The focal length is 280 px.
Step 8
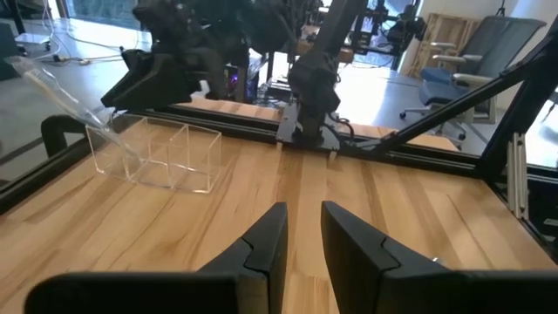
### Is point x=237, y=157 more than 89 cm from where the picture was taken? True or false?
false

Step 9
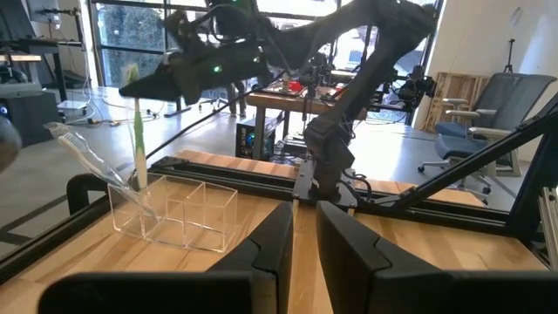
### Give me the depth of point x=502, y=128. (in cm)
Looks like 208.7 cm.

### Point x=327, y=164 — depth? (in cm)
About 53.2 cm.

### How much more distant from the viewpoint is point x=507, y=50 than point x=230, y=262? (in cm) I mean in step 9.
By about 355.0 cm.

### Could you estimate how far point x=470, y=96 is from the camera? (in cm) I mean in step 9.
Close to 387.9 cm.

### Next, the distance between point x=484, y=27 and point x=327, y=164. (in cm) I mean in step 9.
That's roughly 430.9 cm.

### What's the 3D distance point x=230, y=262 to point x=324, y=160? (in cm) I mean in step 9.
Straight line: 47.8 cm.

